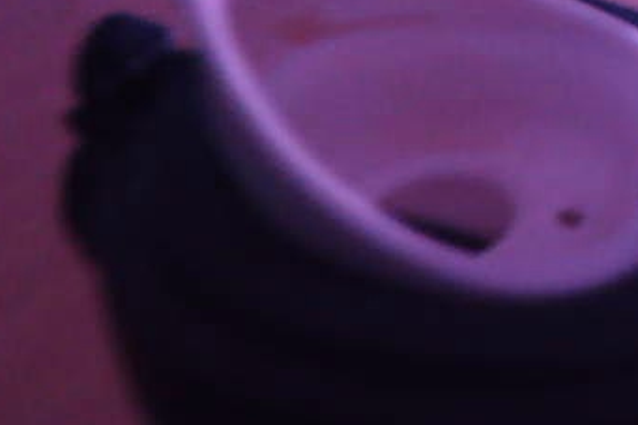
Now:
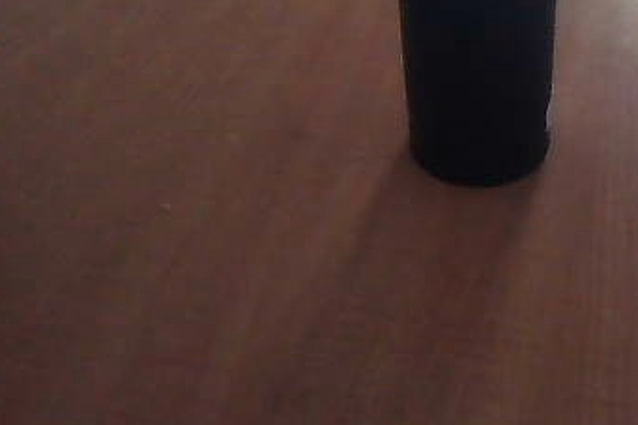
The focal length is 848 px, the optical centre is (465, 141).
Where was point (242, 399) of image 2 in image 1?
out of view
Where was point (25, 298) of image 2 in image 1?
out of view
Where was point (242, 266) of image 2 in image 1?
out of view
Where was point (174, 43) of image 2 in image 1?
[50, 401]
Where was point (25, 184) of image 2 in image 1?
out of view
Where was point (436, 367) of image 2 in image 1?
out of view
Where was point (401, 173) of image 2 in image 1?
out of view
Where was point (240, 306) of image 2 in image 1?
out of view
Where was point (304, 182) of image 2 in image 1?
out of view
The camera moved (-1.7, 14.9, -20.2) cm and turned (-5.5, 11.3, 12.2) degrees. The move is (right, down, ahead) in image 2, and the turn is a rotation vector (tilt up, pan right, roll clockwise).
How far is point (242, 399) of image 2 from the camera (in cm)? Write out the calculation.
In image 1: out of view, so can't triangulate
Depth ~ 29.8 cm
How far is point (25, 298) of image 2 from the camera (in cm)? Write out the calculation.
In image 1: out of view, so can't triangulate
Depth ~ 33.7 cm
